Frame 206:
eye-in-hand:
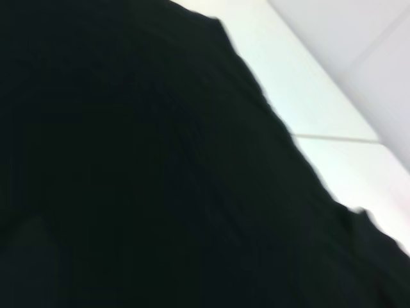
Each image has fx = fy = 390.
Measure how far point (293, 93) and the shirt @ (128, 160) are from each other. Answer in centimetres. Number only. 47.1
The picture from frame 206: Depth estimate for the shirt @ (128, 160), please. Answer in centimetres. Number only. 34.6
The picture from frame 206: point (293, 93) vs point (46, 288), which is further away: point (293, 93)
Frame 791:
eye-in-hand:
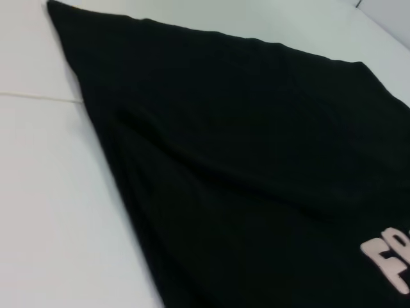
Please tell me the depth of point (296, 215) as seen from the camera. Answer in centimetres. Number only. 29.3
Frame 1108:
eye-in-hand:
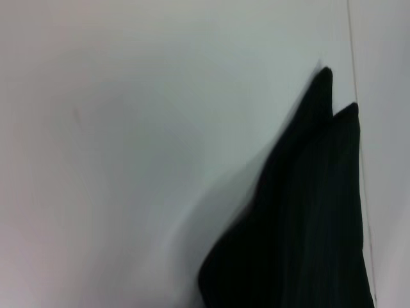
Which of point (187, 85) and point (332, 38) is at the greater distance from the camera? point (332, 38)
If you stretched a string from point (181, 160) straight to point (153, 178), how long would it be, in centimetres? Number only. 1.7
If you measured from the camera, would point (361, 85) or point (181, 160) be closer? point (181, 160)
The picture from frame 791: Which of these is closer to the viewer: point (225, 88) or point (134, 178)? point (134, 178)
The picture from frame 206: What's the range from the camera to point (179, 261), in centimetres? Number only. 30.0
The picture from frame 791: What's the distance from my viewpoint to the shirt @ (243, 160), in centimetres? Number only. 32.2
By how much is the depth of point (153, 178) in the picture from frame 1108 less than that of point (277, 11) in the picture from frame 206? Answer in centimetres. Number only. 90.0
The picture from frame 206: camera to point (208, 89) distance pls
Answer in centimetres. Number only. 52.2
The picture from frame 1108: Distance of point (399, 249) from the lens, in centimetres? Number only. 66.4
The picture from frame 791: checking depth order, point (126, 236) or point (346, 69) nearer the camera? point (126, 236)
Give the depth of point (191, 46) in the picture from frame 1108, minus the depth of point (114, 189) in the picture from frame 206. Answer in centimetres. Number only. -14.7
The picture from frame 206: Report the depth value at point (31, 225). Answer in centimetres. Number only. 25.3
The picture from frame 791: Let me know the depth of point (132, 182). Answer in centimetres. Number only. 25.7
